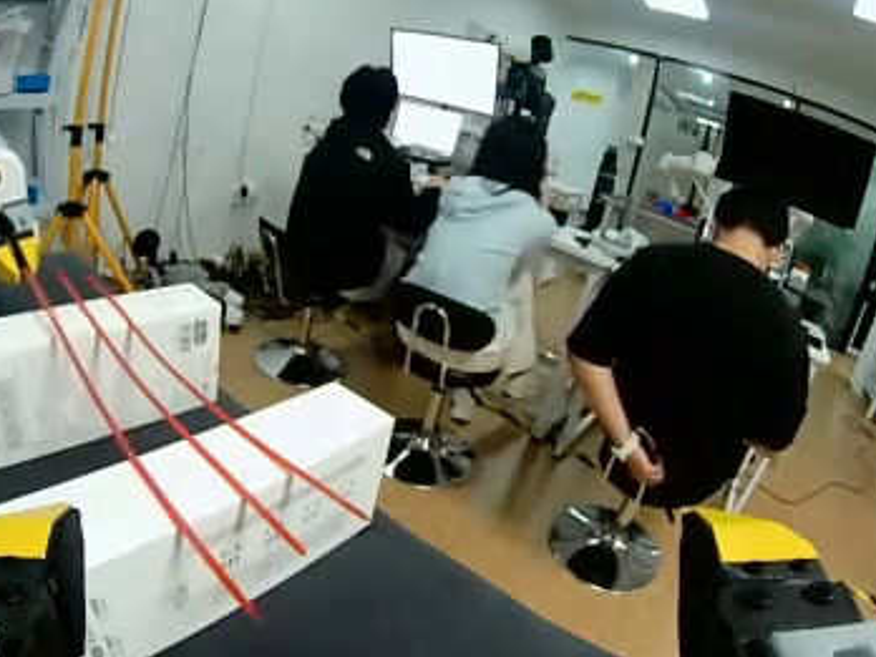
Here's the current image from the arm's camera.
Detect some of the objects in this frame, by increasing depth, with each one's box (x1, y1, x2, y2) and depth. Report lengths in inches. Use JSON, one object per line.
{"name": "black television screen", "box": [715, 93, 876, 229], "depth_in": 53.8}
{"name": "black stool", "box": [385, 284, 501, 488], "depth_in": 54.6}
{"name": "black stool", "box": [549, 443, 662, 594], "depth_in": 54.6}
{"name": "black stool", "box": [254, 219, 347, 388], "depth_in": 84.9}
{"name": "computer monitor", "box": [393, 98, 463, 159], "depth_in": 101.6}

